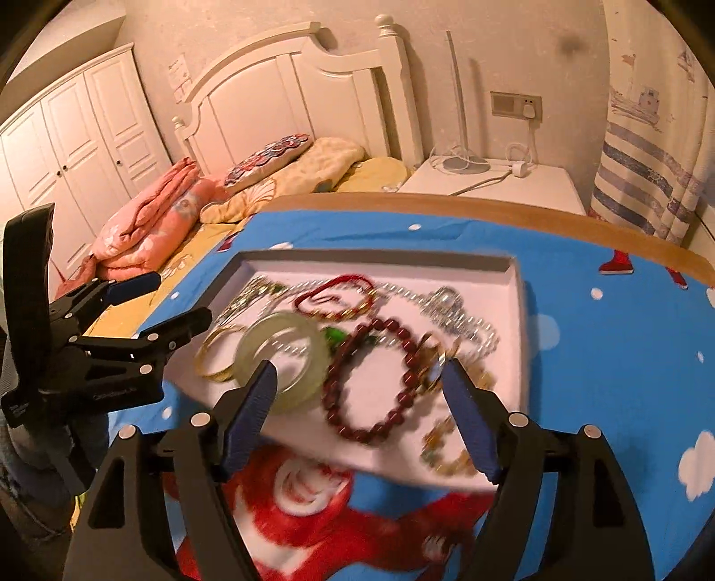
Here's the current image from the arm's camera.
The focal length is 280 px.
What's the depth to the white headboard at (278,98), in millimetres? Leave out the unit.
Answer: 936
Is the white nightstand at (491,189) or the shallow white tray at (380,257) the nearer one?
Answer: shallow white tray
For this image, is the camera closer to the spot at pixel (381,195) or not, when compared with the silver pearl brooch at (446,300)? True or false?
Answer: False
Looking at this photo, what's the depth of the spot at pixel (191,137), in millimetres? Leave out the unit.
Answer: 1332
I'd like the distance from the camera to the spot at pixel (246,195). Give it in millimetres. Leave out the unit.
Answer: 846
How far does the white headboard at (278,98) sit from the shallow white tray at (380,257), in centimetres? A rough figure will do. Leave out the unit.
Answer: 114
